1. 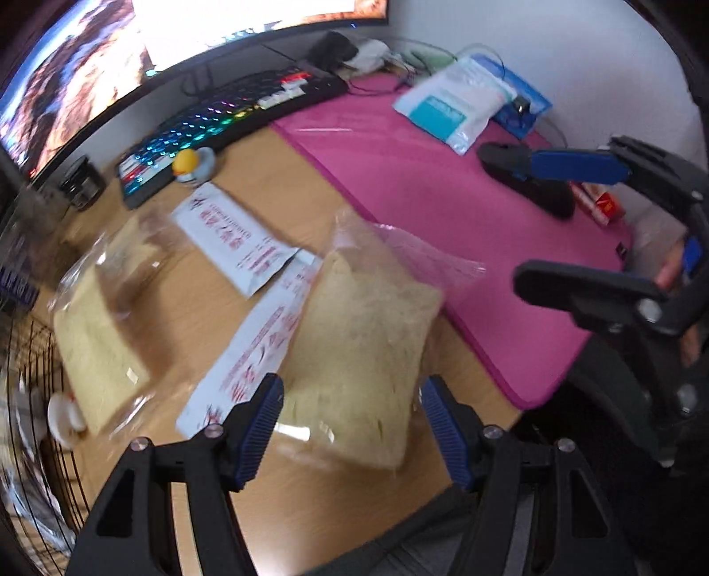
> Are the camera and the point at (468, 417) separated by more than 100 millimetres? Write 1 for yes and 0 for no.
0
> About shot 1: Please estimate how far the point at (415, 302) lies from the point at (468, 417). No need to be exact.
That's roughly 79 millimetres.
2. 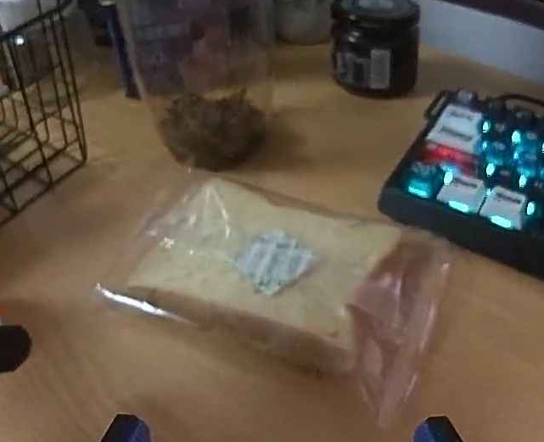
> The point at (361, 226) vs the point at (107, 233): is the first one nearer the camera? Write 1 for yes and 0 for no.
1
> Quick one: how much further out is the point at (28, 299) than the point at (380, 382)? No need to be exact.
Approximately 52 millimetres.
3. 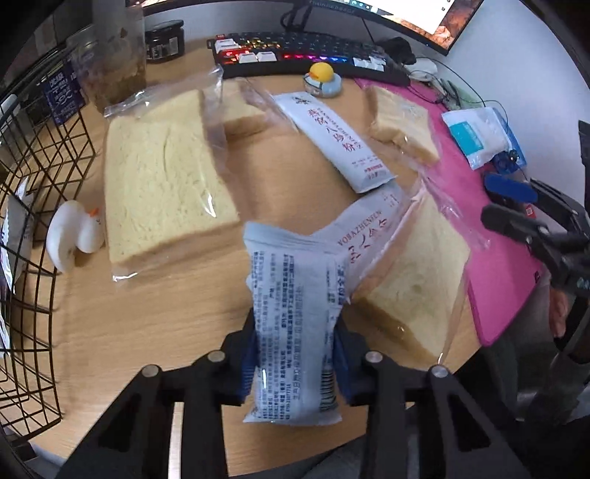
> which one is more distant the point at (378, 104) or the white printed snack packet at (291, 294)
The point at (378, 104).
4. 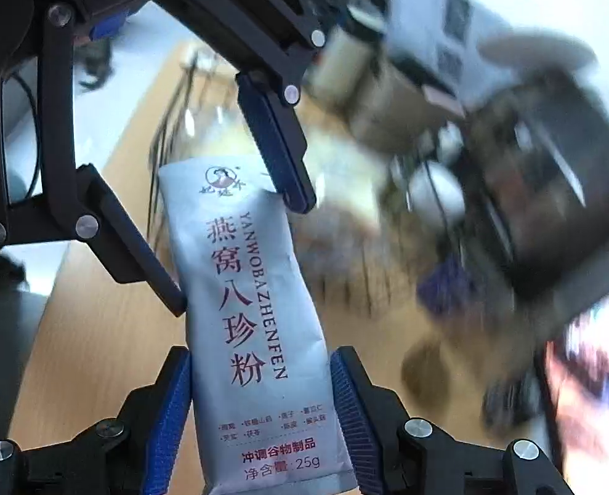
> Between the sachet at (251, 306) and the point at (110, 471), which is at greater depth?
The sachet at (251, 306) sits farther back.
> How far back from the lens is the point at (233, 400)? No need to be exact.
Its depth is about 119 millimetres.
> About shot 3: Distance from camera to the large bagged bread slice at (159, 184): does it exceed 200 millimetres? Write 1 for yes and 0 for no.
0
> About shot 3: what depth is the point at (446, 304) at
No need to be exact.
131 millimetres from the camera.
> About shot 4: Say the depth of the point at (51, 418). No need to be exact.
The camera is 200 millimetres from the point at (51, 418).
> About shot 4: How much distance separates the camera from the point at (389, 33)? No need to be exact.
About 526 millimetres.
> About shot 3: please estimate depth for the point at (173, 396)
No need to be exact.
63 millimetres, roughly.
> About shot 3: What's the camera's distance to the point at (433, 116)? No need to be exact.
It's 265 millimetres away.
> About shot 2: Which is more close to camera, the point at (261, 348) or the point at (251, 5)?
Should be the point at (261, 348).
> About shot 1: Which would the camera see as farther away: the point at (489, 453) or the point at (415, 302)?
It would be the point at (415, 302).
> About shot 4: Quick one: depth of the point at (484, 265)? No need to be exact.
The depth is 426 millimetres.
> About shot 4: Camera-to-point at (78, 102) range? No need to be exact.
I'd say 1345 millimetres.
